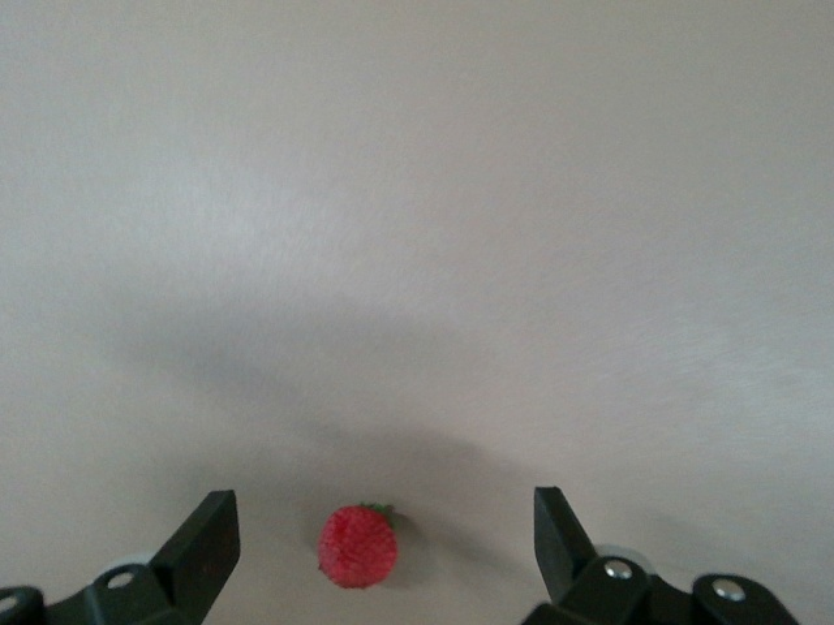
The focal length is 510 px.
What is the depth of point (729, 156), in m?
0.195
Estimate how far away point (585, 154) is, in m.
0.206
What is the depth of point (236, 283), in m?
0.231
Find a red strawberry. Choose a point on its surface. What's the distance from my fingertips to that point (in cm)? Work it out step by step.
Where the fingertips would meet: at (387, 498), depth ≈ 16.4 cm
Red strawberry: at (357, 543), depth ≈ 18.6 cm
Ahead = object depth - fingertip depth = 18.6 - 16.4 = 2.2 cm
Right of the fingertips ≈ -1.2 cm
Down from the fingertips ≈ 2.5 cm
Distance = √(ahead² + right² + down²) = √(2.2² + (-1.2)² + 2.5²) = 3.5 cm
